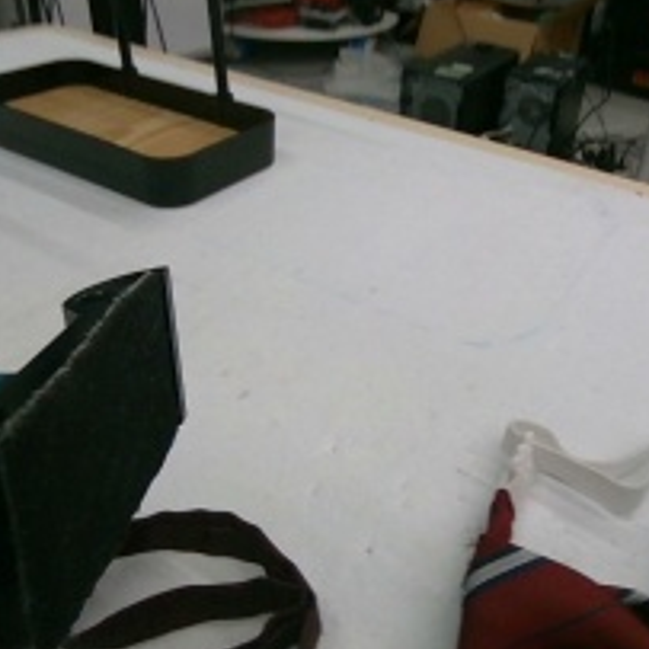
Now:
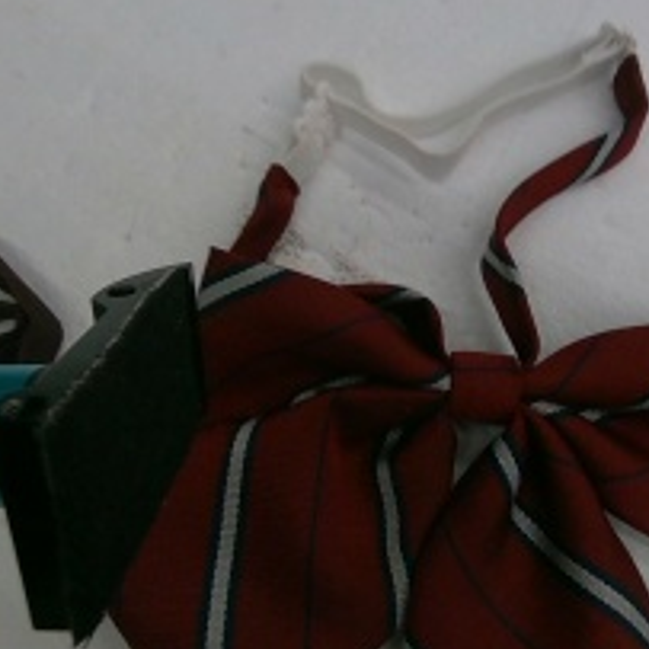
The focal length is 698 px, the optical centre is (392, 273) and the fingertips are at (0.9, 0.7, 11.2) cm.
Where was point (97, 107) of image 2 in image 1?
[338, 448]
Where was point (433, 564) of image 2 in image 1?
out of view
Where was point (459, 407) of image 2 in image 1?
out of view
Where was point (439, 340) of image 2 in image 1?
out of view
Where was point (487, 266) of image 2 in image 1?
out of view
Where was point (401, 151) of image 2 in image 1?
[592, 491]
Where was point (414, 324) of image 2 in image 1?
out of view
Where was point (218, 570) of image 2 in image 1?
out of view
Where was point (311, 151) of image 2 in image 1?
[523, 485]
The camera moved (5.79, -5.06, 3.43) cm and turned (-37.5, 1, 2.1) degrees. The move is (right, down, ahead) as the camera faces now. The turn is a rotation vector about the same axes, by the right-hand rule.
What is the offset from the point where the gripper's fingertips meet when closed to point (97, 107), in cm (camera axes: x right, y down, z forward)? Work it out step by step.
Match in image 1: (338, 448)
Lens distortion: small
With the camera's turn undone = (338, 448) rotated by (37.5, -1, -2.1) degrees = (320, -27)
Disparity in x = 320 - 97 = 223 px
Pixels from centre = 320 - 392 = -72 px
Depth = (focal length * move right - pixels from centre * move ahead) / disparity = (698 * 5.79 - (-72) * 3.43) / 223 = (4041.42 - (-246.96)) / 223 = 4288.38 / 223 = 19.2 cm
Right of the camera = (x - centre x) * depth / focal length = (97 - 392) * 19.2 / 698 = -8.1 cm
Down from the camera = (y - centre y) * depth / focal length = (107 - 273) * 19.2 / 698 = -4.6 cm
Offset = (right, down, depth) - fingertips = (-8.1, -4.6, 19.2) - (0.9, 0.7, 11.2) = (-9.0, -5.3, 8.0) cm
Would the fingertips close on that exact spot? no
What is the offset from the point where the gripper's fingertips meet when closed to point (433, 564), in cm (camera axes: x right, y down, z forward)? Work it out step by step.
Match in image 1: out of view, so can't triangulate
Depth by eye: about 14.6 cm
Right of the camera = (x - centre x) * depth / focal length = (433 - 392) * 14.6 / 698 = 0.9 cm
Down from the camera = (y - centre y) * depth / focal length = (564 - 273) * 14.6 / 698 = 6.1 cm
Offset = (right, down, depth) - fingertips = (0.9, 6.1, 14.6) - (0.9, 0.7, 11.2) = (0.0, 5.4, 3.4) cm
Would the fingertips close on that exact spot? no
